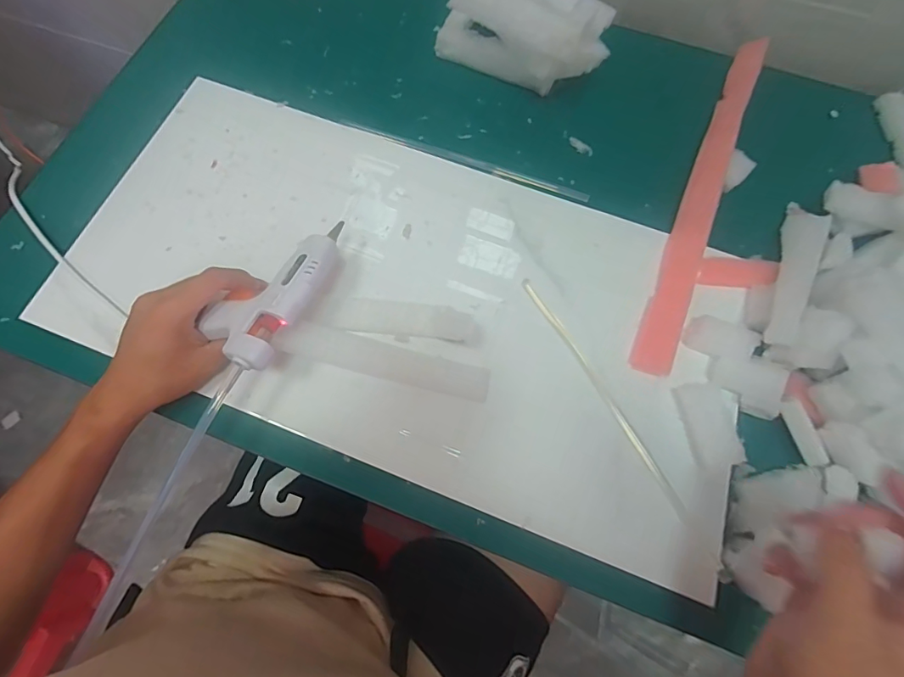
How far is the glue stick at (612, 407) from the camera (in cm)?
39.7
